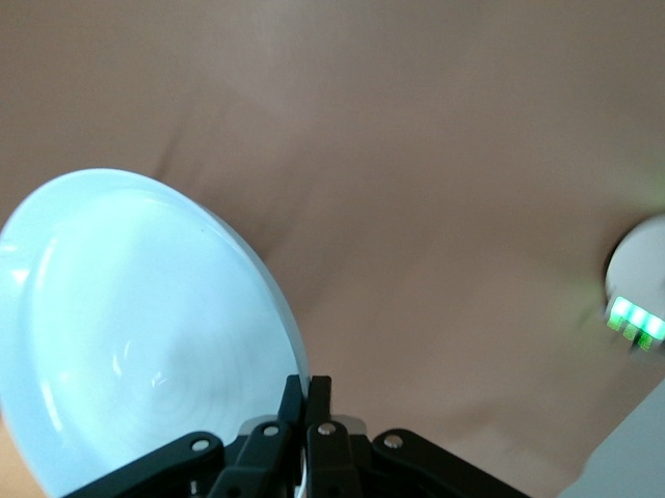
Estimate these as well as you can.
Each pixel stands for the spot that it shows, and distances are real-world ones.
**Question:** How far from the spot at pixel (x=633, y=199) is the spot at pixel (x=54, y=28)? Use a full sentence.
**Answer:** Taking depth into account, the spot at pixel (x=54, y=28) and the spot at pixel (x=633, y=199) are 74.1 cm apart.

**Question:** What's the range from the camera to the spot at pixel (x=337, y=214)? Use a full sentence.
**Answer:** From where the picture was taken, the spot at pixel (x=337, y=214) is about 52.2 cm away.

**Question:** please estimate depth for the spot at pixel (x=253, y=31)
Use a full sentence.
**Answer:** Measured from the camera, the spot at pixel (x=253, y=31) is 43.8 cm away.

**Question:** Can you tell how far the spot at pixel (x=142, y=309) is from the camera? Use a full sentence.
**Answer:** In camera coordinates, the spot at pixel (x=142, y=309) has a depth of 19.1 cm.

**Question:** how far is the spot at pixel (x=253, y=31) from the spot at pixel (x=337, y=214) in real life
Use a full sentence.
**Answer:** The distance of the spot at pixel (x=337, y=214) from the spot at pixel (x=253, y=31) is about 23.0 cm.

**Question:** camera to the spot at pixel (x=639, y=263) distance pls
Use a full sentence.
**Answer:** The camera is separated from the spot at pixel (x=639, y=263) by 53.9 cm.

